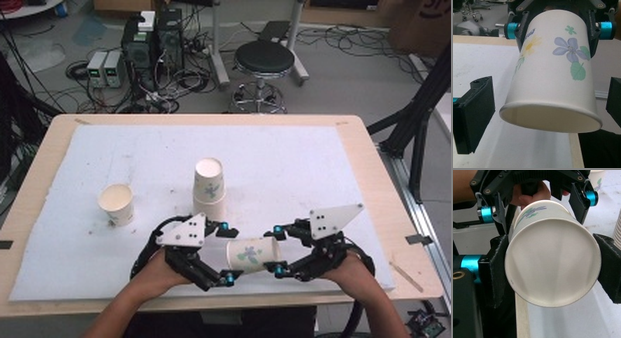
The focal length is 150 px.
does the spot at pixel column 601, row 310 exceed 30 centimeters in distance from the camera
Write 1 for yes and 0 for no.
0
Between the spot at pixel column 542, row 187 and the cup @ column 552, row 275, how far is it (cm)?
Roughly 16.6 centimeters
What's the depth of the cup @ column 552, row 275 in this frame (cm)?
Roughly 8.6 centimeters
